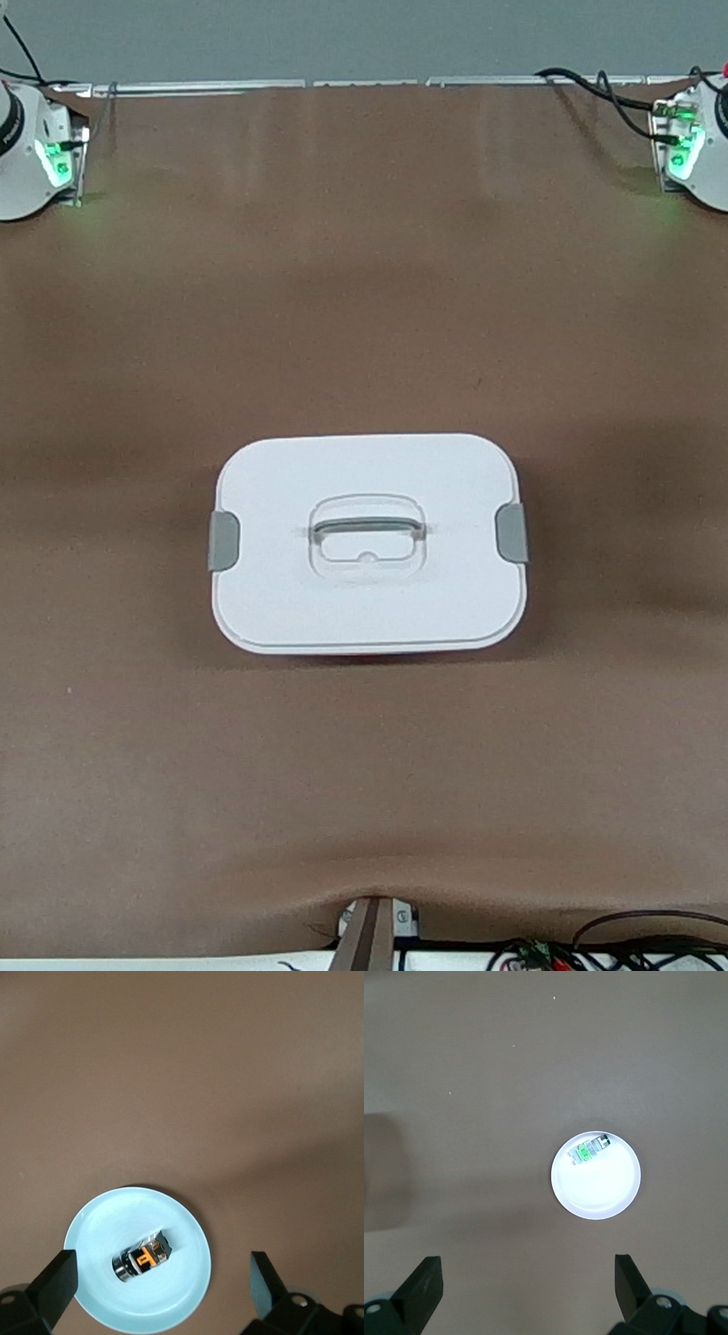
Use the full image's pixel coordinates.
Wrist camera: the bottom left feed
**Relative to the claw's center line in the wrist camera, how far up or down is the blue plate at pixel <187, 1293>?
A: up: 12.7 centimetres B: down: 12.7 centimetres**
B

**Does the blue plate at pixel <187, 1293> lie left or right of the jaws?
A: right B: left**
A

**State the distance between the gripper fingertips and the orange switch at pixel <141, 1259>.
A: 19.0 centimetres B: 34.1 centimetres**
A

